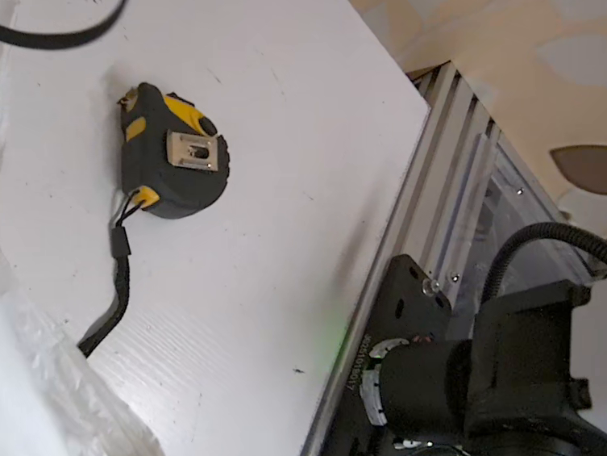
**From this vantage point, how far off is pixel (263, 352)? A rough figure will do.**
Estimated at 35cm.

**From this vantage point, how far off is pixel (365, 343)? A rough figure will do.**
Estimated at 41cm.

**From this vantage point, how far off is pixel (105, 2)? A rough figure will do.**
Estimated at 32cm.

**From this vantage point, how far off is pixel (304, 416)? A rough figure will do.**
Estimated at 36cm.

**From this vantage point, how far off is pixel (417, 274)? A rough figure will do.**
Estimated at 47cm.

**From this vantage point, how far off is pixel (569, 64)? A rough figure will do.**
Estimated at 57cm.

